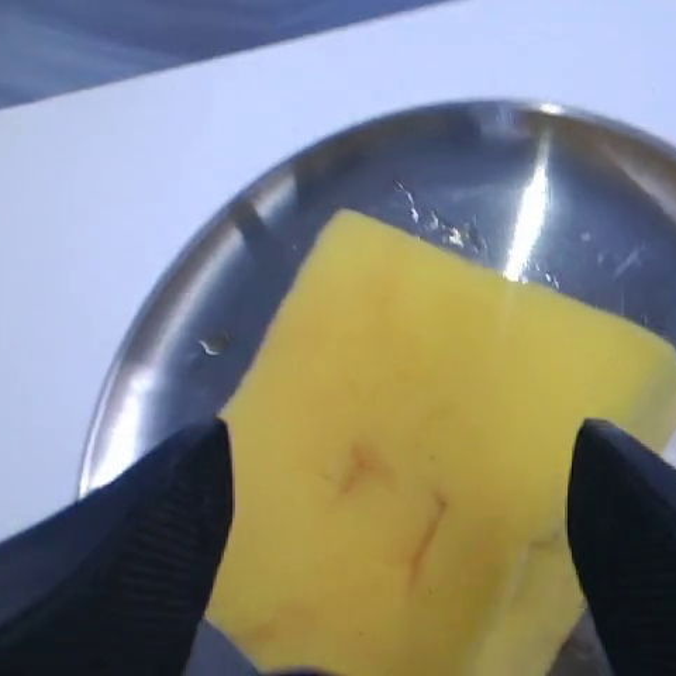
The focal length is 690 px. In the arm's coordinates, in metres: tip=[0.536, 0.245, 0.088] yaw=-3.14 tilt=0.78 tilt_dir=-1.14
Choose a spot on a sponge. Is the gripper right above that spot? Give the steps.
Sponge: pixel (435, 409)
Spot straight below the gripper: (467, 517)
Offset right in the picture ≈ -0.008 m
Offset up in the picture ≈ 0.025 m
Picture right, in the arm's axes = (cos(yaw), sin(yaw)) = (cos(-3.14), sin(-3.14)) = (-1.000, -0.002)
Picture up, in the arm's axes = (-sin(yaw), cos(yaw)) = (0.002, -1.000)
Move = offset right × picture right + offset up × picture up = -0.008 × (-1.000, -0.002) + 0.025 × (0.002, -1.000) = (0.008, -0.025) m
New position = tip + move = (0.536, 0.245) + (0.008, -0.025) = (0.544, 0.220) m
Distance to move = √(0.008² + (-0.025)²) = 0.026 m
Lined up (within 0.02 m)? 0.026 ≥ 0.02, so no
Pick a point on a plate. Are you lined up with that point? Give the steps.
Plate: pixel (155, 366)
Spot straight below the gripper: (467, 517)
Offset right in the picture ≈ -0.141 m
Offset up in the picture ≈ 0.060 m
Picture right, in the arm's axes = (cos(yaw), sin(yaw)) = (cos(-3.14), sin(-3.14)) = (-1.000, -0.002)
Picture up, in the arm's axes = (-sin(yaw), cos(yaw)) = (0.002, -1.000)
Move = offset right × picture right + offset up × picture up = -0.141 × (-1.000, -0.002) + 0.060 × (0.002, -1.000) = (0.141, -0.060) m
New position = tip + move = (0.536, 0.245) + (0.141, -0.060) = (0.677, 0.185) m
Distance to move = √(0.141² + (-0.060)²) = 0.153 m
Lined up (within 0.02 m)? 0.153 ≥ 0.02, so no
